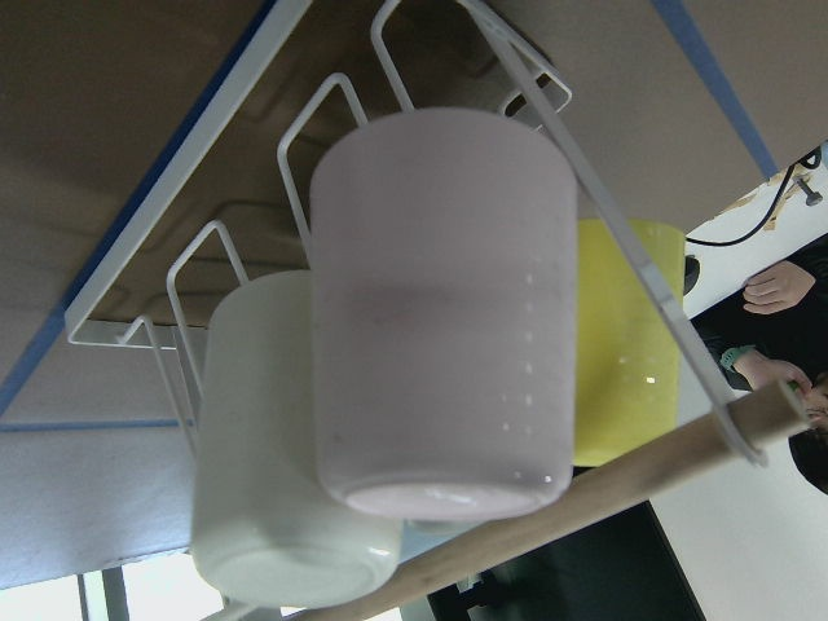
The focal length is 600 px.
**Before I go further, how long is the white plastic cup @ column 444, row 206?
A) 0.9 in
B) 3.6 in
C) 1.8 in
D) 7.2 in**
B

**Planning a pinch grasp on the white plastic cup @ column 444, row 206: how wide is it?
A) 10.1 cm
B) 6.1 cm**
B

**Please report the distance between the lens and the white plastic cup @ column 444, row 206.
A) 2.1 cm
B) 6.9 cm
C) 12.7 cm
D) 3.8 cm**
C

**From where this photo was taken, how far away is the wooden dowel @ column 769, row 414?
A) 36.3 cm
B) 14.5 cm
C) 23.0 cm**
B

